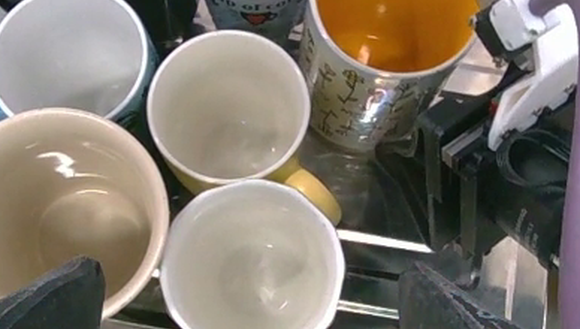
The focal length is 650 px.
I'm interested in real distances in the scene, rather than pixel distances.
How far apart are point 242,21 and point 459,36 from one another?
12.1cm

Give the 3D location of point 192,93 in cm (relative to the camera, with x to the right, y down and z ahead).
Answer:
(-5.2, -3.7, 34.5)

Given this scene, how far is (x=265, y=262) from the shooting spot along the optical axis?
1.238 ft

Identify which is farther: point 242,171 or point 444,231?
point 242,171

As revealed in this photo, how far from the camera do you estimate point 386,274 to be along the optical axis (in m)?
0.40

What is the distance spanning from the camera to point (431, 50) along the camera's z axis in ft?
1.26

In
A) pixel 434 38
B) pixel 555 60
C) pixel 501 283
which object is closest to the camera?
pixel 555 60

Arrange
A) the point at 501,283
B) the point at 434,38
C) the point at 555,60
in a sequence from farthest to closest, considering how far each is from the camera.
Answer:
1. the point at 501,283
2. the point at 434,38
3. the point at 555,60

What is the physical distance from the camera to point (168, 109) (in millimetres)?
331

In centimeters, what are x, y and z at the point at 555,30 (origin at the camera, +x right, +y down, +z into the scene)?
(9.9, -5.0, 24.6)

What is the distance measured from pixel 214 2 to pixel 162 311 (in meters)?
0.19

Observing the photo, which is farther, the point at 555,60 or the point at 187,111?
the point at 187,111

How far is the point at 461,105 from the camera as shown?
0.30 metres

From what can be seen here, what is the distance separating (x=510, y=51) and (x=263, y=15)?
0.15 metres

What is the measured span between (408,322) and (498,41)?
0.15 metres

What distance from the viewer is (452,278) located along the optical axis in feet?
1.34

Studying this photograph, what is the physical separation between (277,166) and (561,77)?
13.0 cm

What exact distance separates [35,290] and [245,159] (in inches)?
11.67

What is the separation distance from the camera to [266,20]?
1.211 ft

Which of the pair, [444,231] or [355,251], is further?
[355,251]

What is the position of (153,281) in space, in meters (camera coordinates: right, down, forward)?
(-0.085, 0.073, 0.395)

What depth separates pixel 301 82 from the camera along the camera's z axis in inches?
12.64

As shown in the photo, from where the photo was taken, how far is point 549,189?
0.28 meters
